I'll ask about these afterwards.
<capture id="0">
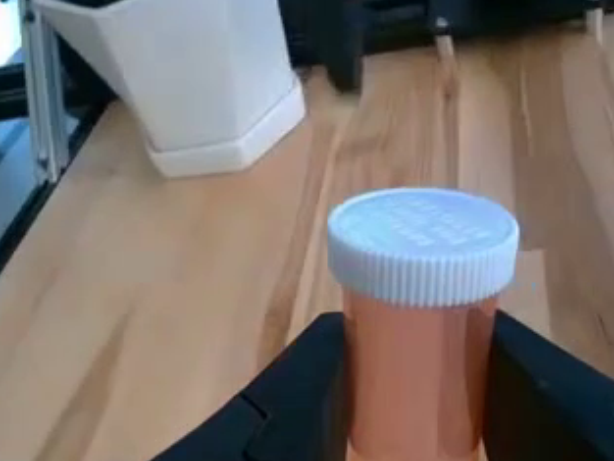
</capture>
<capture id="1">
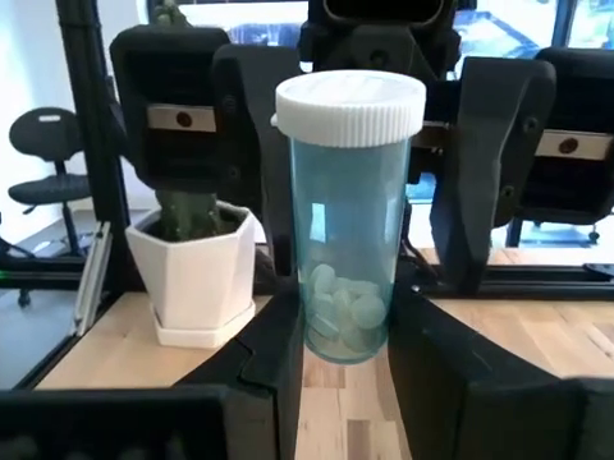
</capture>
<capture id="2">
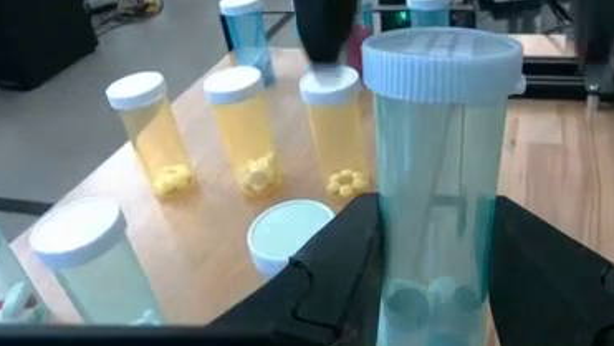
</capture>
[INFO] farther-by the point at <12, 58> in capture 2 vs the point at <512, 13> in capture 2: 637 millimetres.
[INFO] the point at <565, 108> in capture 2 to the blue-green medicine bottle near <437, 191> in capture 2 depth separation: 451 millimetres.
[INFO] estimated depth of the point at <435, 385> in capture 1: 69 millimetres.
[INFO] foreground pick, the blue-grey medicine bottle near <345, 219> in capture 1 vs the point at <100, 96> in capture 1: The blue-grey medicine bottle near <345, 219> in capture 1.
